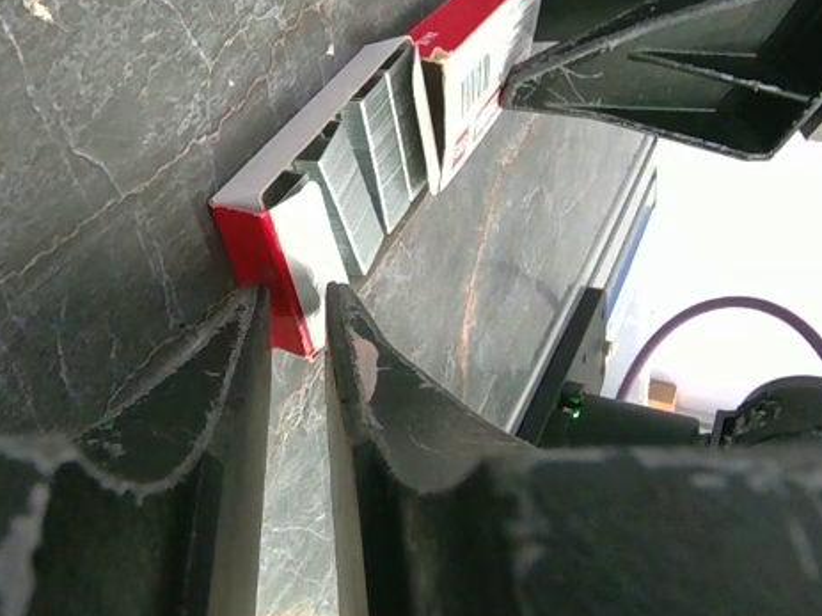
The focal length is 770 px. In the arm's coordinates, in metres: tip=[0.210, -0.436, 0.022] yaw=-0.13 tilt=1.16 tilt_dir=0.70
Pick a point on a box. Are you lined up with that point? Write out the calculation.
Box: at (473, 39)
Going straight down, the gripper lands at: (295, 302)
Error right in the image ≈ 0.066 m
Error up in the image ≈ 0.053 m
Image right, in the arm's axes = (cos(yaw), sin(yaw)) = (cos(-0.13), sin(-0.13)) = (0.992, -0.130)
Image up, in the arm's axes = (-sin(yaw), cos(yaw)) = (0.130, 0.992)
Move = error right × image right + error up × image up = 0.066 × (0.992, -0.130) + 0.053 × (0.130, 0.992) = (0.072, 0.044) m
Goal = tip + move = (0.210, -0.436) + (0.072, 0.044) = (0.282, -0.392) m
Length of the move = √(0.072² + 0.044²) = 0.084 m
Lined up (within 0.02 m)? 0.084 ≥ 0.02, so no
